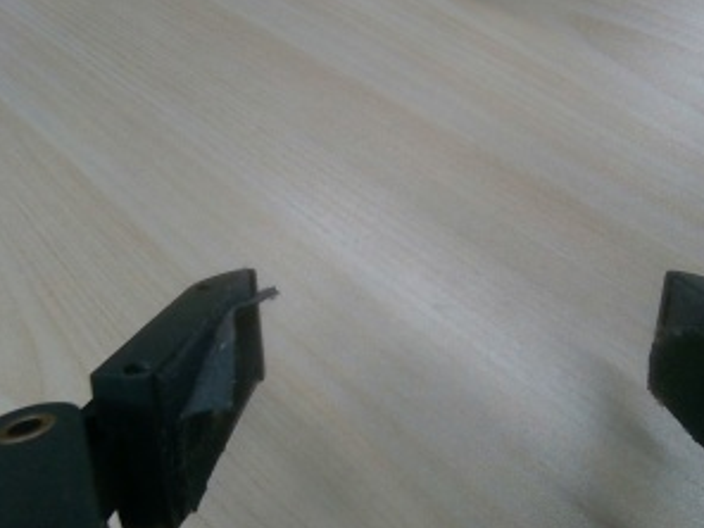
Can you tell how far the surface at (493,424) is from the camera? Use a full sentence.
As far as I can tell, the surface at (493,424) is 0.116 m from the camera.

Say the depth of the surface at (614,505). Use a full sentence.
As far as I can tell, the surface at (614,505) is 0.104 m from the camera.

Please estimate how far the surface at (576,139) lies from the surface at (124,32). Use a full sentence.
The surface at (576,139) and the surface at (124,32) sit about 0.175 m from each other.

